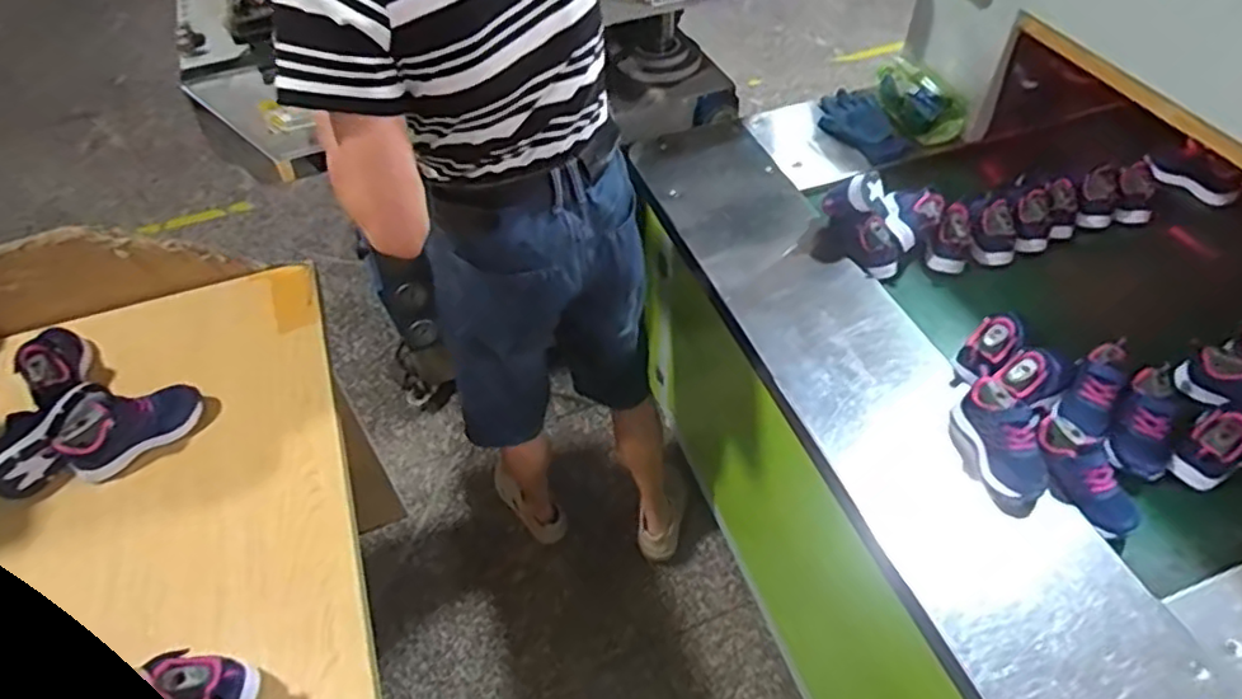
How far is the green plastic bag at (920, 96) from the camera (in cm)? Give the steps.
Opposite edges: (881, 66), (954, 139)
True size across the view ≈ 19.9 cm
Size in the image = √((954 - 881)² + (139 - 66)²) = 103 px
Focal length ≈ 720 px
Distance = focal length × true size / size in the image = 720 × 19.9 / 103 = 139.1 cm
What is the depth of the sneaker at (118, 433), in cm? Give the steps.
Opposite edges: (64, 461), (195, 387)
True size across the view ≈ 18.6 cm
Size in the image = √((195 - 64)² + (461 - 387)²) = 150 px
Distance = focal length × true size / size in the image = 720 × 18.6 / 150 = 89.3 cm
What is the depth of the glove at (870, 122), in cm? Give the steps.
Opposite edges: (833, 94), (888, 163)
True size across the view ≈ 17.1 cm
Size in the image = √((888 - 833)² + (163 - 94)²) = 88 px
Distance = focal length × true size / size in the image = 720 × 17.1 / 88 = 139.9 cm
